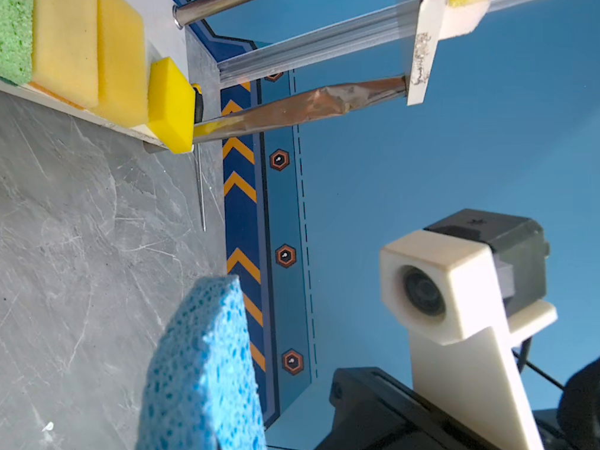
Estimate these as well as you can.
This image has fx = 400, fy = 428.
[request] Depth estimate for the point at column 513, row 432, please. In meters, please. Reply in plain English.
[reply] Along the camera's viewing axis, the point at column 513, row 432 is 0.175m out.
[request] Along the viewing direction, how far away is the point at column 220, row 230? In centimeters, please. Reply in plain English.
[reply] The camera is separated from the point at column 220, row 230 by 78.3cm.
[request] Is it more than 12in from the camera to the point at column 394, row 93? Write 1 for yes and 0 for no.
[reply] 1
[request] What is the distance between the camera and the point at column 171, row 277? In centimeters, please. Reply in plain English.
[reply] The point at column 171, row 277 is at a depth of 57.6cm.
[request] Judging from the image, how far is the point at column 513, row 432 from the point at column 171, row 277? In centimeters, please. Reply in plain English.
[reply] The distance from the point at column 513, row 432 to the point at column 171, row 277 is 48.2cm.
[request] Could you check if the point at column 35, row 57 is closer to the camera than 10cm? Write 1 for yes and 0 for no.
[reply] 0
